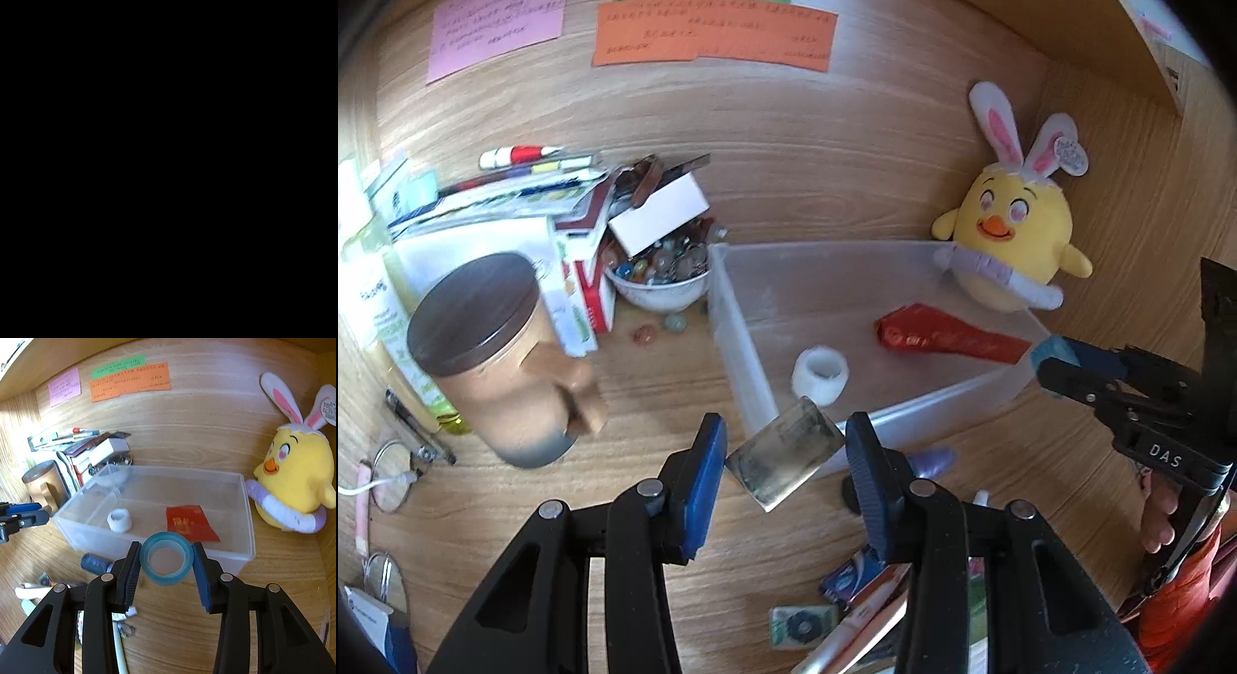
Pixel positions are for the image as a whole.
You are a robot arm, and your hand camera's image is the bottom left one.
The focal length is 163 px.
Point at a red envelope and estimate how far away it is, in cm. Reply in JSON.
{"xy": [189, 523], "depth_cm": 21.1}
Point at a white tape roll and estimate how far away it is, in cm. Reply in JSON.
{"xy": [119, 520], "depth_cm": 24.6}
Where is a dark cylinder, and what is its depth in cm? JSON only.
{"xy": [96, 563], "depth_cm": 19.3}
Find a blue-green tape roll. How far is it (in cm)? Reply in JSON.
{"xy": [167, 558], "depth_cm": 17.8}
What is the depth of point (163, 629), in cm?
14.6
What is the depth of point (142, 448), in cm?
37.1
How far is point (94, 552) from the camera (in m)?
0.228
